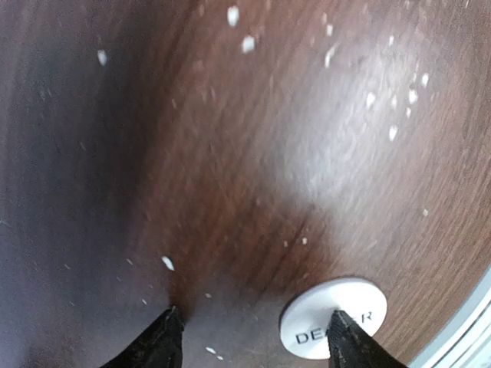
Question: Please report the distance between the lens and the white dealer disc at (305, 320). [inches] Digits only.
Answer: 3.7

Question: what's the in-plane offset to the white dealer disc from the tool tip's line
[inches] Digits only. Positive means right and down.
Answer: 0.8, -0.1

